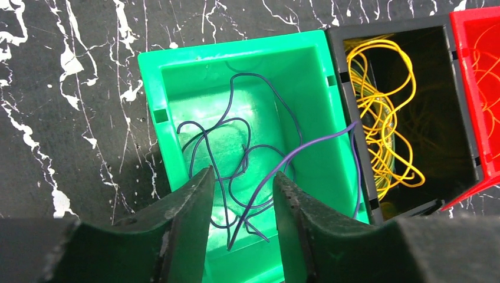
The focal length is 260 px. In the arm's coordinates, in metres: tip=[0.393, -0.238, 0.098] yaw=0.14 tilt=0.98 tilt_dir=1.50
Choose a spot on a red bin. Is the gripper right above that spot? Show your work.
Red bin: at (471, 18)
Where the gripper would land: (216, 170)
Offset right in the picture ≈ 0.196 m
Offset up in the picture ≈ 0.125 m
Picture right, in the arm's axes = (cos(yaw), sin(yaw)) = (cos(0.14), sin(0.14)) = (0.990, 0.140)
Picture up, in the arm's axes = (-sin(yaw), cos(yaw)) = (-0.140, 0.990)
Move = offset right · picture right + offset up · picture up = 0.196 · (0.990, 0.140) + 0.125 · (-0.140, 0.990) = (0.177, 0.151) m
Goal = tip + move = (0.393, -0.238) + (0.177, 0.151) = (0.570, -0.087) m
Length of the move = √(0.177² + 0.151²) = 0.233 m
Lined up (within 0.02 m)? 0.233 ≥ 0.02, so no
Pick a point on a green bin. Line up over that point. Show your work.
Green bin: at (236, 49)
Where the gripper would land: (216, 170)
Offset right in the picture ≈ -0.004 m
Offset up in the picture ≈ 0.072 m
Picture right, in the arm's axes = (cos(yaw), sin(yaw)) = (cos(0.14), sin(0.14)) = (0.990, 0.140)
Picture up, in the arm's axes = (-sin(yaw), cos(yaw)) = (-0.140, 0.990)
Move = offset right · picture right + offset up · picture up = -0.004 · (0.990, 0.140) + 0.072 · (-0.140, 0.990) = (-0.014, 0.071) m
Goal = tip + move = (0.393, -0.238) + (-0.014, 0.071) = (0.379, -0.167) m
Length of the move = √((-0.014)² + 0.071²) = 0.072 m
Lined up already (within 0.02 m)? 0.072 ≥ 0.02, so no
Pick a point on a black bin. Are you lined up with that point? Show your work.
Black bin: at (390, 29)
Where the gripper would land: (216, 170)
Offset right in the picture ≈ 0.113 m
Offset up in the picture ≈ 0.103 m
Picture right, in the arm's axes = (cos(yaw), sin(yaw)) = (cos(0.14), sin(0.14)) = (0.990, 0.140)
Picture up, in the arm's axes = (-sin(yaw), cos(yaw)) = (-0.140, 0.990)
Move = offset right · picture right + offset up · picture up = 0.113 · (0.990, 0.140) + 0.103 · (-0.140, 0.990) = (0.097, 0.118) m
Goal = tip + move = (0.393, -0.238) + (0.097, 0.118) = (0.490, -0.120) m
Length of the move = √(0.097² + 0.118²) = 0.153 m
Lined up (within 0.02 m)? 0.153 ≥ 0.02, so no
